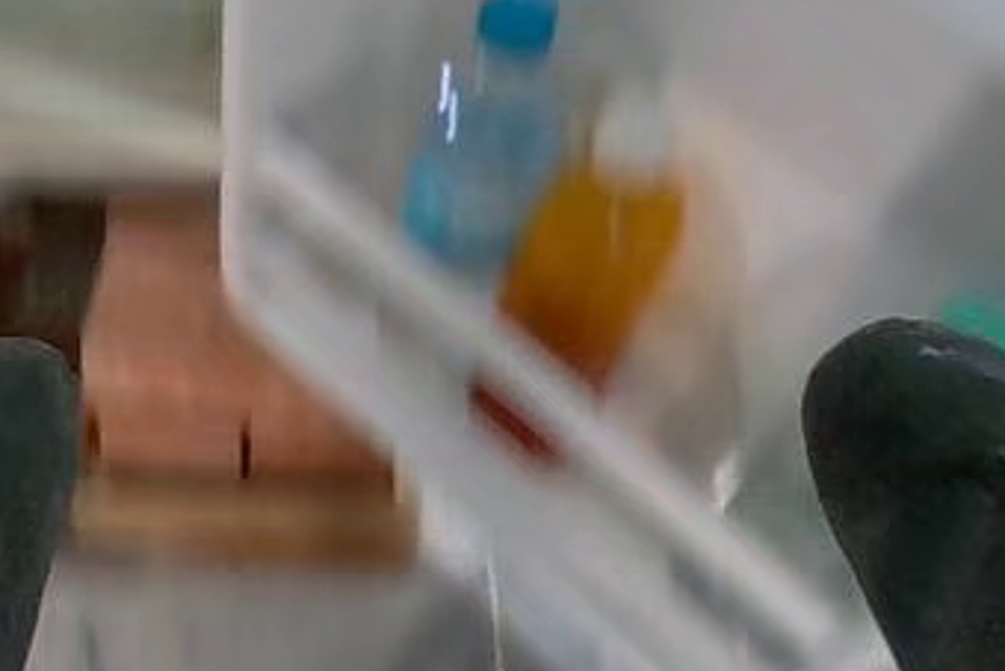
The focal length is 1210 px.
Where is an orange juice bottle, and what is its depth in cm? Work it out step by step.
Pixel: (595, 249)
Edges: (545, 343), (669, 118)
Apparent span = sqrt((669 - 545)^2 + (343 - 118)^2) = 257 px
Real span ≈ 10.0 cm
Distance = focal length * real span / apparent span = 1210 * 10.0 / 257 = 47.1 cm
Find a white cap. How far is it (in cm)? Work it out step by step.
Pixel: (636, 137)
Edges: (634, 84), (634, 178)
Apparent span = 178 - 84 = 94 px
Real span ≈ 3.4 cm
Distance = focal length * real span / apparent span = 1210 * 3.4 / 94 = 43.8 cm
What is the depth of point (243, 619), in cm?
84.5
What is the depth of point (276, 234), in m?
0.54
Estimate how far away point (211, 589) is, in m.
0.85
